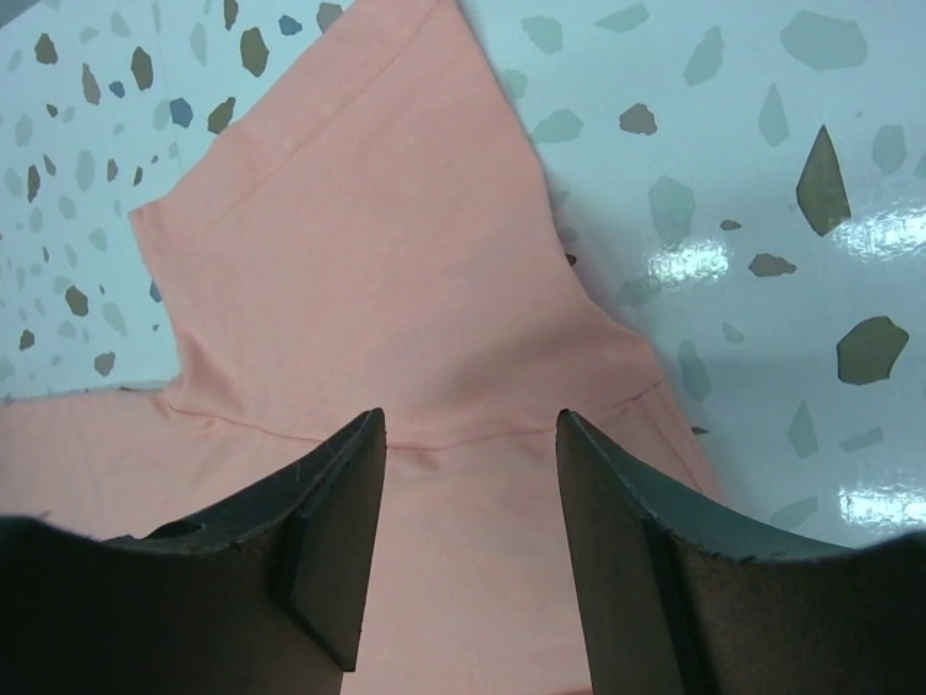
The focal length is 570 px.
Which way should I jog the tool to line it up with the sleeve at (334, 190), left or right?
Left
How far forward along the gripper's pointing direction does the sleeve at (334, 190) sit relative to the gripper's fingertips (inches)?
Approx. 4.1in
